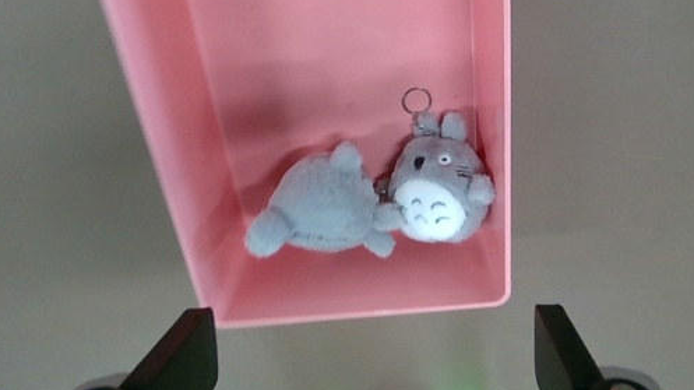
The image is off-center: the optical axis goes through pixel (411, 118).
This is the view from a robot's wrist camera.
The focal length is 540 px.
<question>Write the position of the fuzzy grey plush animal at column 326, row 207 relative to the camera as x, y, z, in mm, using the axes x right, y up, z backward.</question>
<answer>[-65, -69, -415]</answer>
